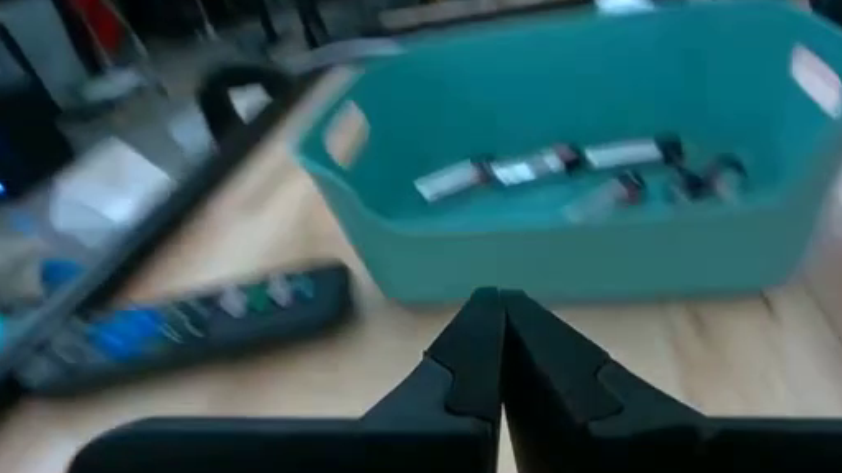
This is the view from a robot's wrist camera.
### Sweeping your eyes across this photo in one direction, from which side, right or left, should you start so that the Duracell battery at (629, 153) is seen before the black remote?
Right.

### If this photo were mirrored side-to-side, on which side of centre would the Duracell battery at (629, 153) be: right or left?
Left.

### To tow the black remote toward the nearer side edge of the picture, do you pull it right?
No.

### Does a band rising from the image's bottom edge touch the Duracell battery at (629, 153) before it touches the black remote?
No.

